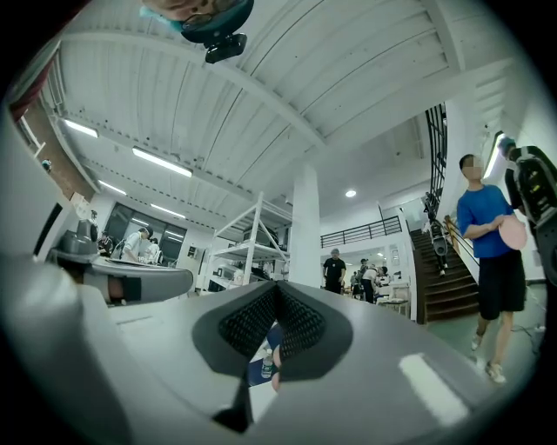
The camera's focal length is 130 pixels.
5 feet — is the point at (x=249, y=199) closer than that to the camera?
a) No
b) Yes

a) No

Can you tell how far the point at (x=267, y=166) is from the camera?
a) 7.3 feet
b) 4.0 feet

a) 7.3 feet

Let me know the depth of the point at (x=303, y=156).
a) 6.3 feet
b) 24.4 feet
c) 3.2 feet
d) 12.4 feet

a) 6.3 feet

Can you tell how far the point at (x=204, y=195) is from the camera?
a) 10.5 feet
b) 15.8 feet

a) 10.5 feet

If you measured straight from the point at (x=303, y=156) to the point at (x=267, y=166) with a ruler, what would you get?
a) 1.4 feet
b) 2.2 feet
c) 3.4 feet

b) 2.2 feet

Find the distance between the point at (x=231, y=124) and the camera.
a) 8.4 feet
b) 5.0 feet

b) 5.0 feet

